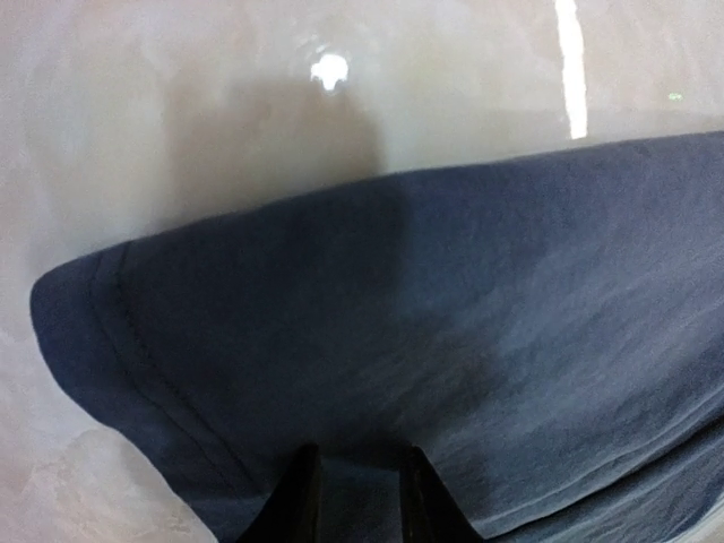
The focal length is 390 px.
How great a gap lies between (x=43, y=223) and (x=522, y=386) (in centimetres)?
12.6

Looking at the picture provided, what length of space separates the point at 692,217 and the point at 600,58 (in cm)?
5.4

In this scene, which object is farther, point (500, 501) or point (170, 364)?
point (500, 501)

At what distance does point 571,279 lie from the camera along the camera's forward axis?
3.28 inches

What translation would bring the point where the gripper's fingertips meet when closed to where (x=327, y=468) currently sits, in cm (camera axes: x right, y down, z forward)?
(-0.9, 0.2, 0.1)

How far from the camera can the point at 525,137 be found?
7.5cm

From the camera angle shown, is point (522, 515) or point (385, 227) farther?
point (522, 515)

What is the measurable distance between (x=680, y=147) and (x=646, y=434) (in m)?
0.11

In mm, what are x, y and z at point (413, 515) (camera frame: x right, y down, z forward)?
(12, 55, 72)

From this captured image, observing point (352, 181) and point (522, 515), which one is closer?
point (352, 181)

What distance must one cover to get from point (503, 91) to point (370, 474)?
0.10 meters

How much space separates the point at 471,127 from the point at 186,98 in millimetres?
57

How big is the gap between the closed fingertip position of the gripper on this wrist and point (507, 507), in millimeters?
65

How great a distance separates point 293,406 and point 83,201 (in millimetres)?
66

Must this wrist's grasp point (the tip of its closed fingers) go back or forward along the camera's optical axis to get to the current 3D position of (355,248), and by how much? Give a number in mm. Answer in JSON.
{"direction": "back", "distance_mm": 19}

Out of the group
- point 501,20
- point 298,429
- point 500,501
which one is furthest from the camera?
point 500,501

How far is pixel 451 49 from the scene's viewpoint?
2.66 inches

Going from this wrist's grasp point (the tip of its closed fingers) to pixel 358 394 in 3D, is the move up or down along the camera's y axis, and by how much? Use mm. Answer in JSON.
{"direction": "up", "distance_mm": 23}

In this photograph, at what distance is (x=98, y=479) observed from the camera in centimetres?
9.3

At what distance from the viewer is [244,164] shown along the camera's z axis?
0.230ft

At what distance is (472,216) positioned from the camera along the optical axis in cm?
7.4

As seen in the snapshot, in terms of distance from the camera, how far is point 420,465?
0.263 ft

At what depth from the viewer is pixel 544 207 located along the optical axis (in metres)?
0.08

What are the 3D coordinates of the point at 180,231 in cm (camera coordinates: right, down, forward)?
(-3.5, -0.7, 7.0)

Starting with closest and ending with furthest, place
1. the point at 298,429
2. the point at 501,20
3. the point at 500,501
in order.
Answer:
the point at 501,20, the point at 298,429, the point at 500,501

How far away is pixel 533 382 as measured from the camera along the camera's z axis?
93mm

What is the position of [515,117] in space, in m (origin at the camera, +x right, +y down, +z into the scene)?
(0.033, -0.032, 0.073)
